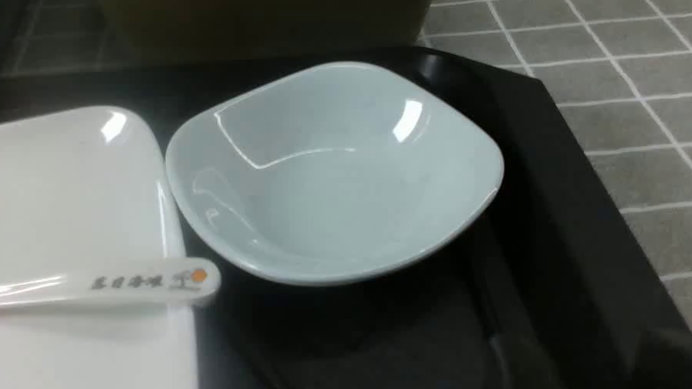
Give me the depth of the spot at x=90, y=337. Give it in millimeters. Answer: 254
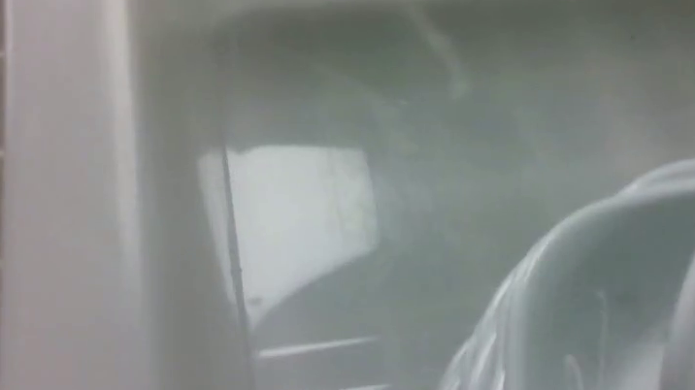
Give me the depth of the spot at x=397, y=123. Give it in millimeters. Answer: 383
